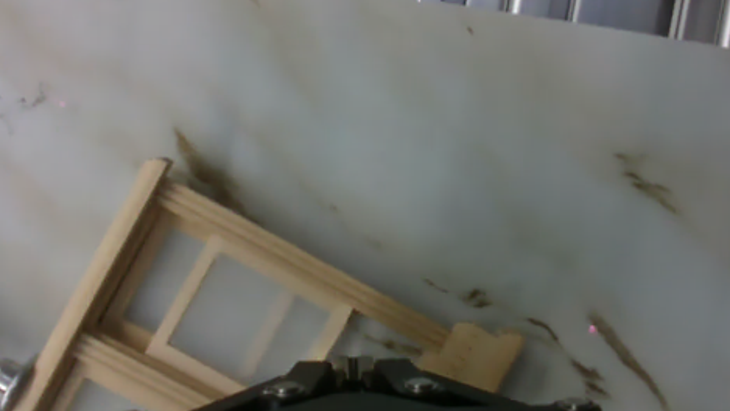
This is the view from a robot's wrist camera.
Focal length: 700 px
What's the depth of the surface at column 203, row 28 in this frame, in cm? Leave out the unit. 26.1
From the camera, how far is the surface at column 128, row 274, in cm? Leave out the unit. 26.4
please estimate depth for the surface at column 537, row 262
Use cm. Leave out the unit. 27.0
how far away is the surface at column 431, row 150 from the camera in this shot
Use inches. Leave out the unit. 10.4
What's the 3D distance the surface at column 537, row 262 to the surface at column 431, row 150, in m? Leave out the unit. 0.059
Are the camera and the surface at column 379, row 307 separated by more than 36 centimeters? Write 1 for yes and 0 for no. 0
